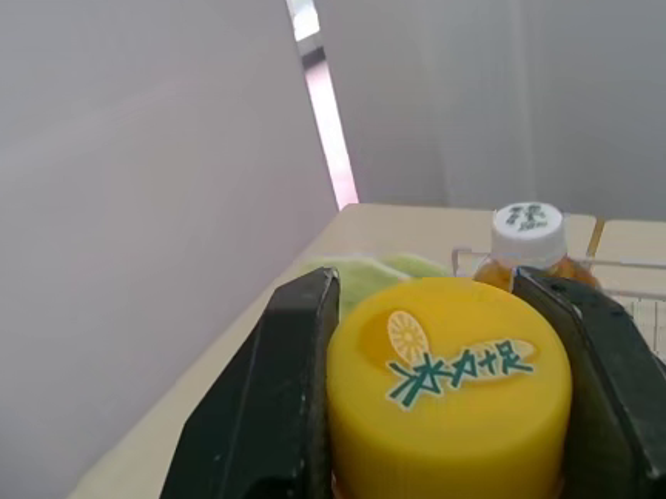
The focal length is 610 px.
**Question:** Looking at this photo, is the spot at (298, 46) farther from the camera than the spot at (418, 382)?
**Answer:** Yes

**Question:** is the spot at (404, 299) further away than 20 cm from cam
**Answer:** No

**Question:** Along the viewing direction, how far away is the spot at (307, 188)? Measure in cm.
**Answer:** ~96.1 cm

